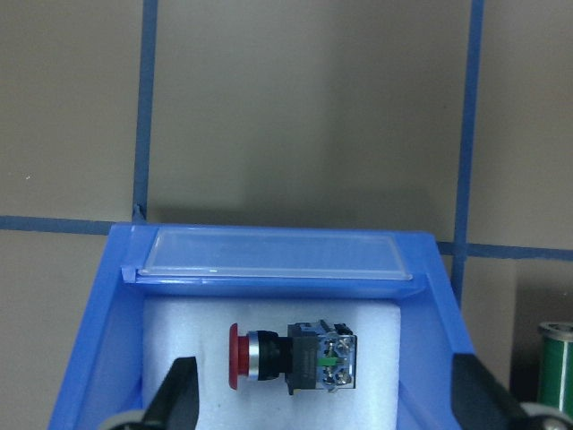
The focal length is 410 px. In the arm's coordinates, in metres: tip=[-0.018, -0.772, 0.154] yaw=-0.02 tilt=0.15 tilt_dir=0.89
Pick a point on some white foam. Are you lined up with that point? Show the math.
White foam: at (183, 326)
Going straight down, the gripper lands at: (293, 304)
Offset right in the image ≈ -0.071 m
Offset up in the image ≈ -0.011 m
Image right, in the arm's axes = (cos(yaw), sin(yaw)) = (cos(-0.02), sin(-0.02)) = (1.000, -0.020)
Image up, in the arm's axes = (-sin(yaw), cos(yaw)) = (0.020, 1.000)
Move = offset right × image right + offset up × image up = -0.071 × (1.000, -0.020) + (-0.011) × (0.020, 1.000) = (-0.071, -0.010) m
Goal = tip + move = (-0.018, -0.772) + (-0.071, -0.010) = (-0.089, -0.782) m
Distance to move = √((-0.071)² + (-0.010)²) = 0.072 m
Lined up (within 0.02 m)? 0.072 ≥ 0.02, so no
